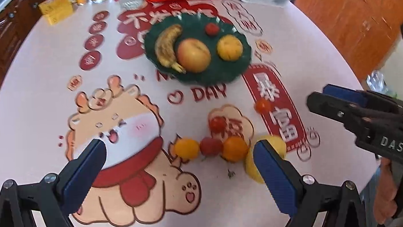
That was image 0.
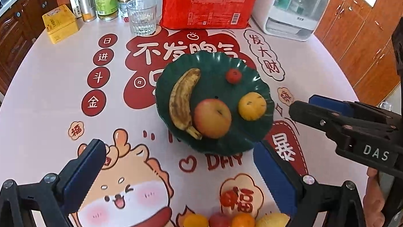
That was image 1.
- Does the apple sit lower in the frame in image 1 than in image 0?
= yes
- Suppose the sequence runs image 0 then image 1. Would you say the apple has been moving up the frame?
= no
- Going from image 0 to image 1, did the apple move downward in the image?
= yes
